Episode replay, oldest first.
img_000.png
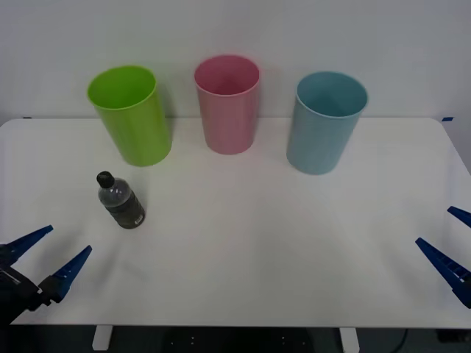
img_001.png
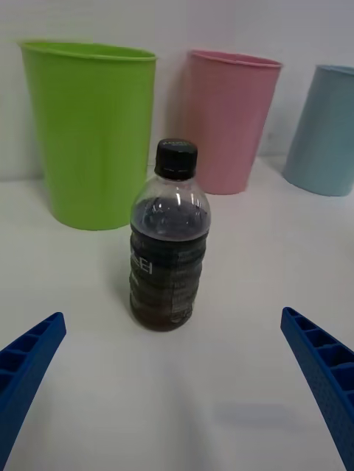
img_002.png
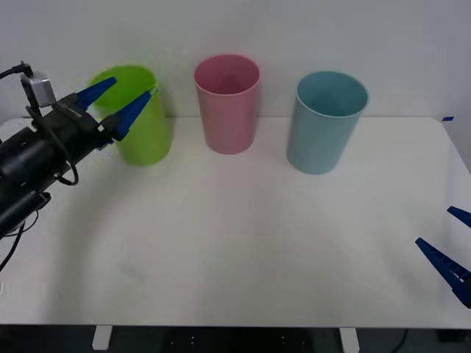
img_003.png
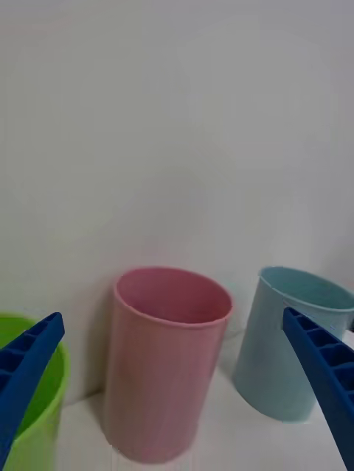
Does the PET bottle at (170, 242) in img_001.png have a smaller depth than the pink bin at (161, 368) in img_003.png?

Yes

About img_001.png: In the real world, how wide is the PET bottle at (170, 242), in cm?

Approximately 6.4 centimeters

